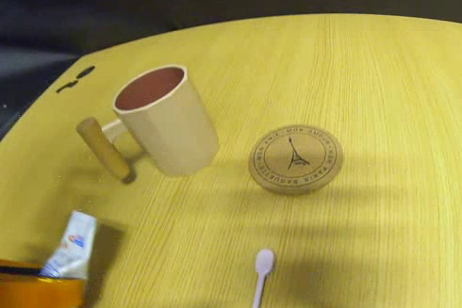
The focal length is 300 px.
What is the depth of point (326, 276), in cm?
21.3
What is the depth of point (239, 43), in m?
0.471
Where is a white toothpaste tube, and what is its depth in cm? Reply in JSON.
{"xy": [66, 266], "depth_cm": 19.9}
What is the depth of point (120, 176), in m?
0.303
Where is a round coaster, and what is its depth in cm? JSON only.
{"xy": [297, 157], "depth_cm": 28.5}
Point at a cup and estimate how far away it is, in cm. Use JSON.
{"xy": [158, 105], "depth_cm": 23.4}
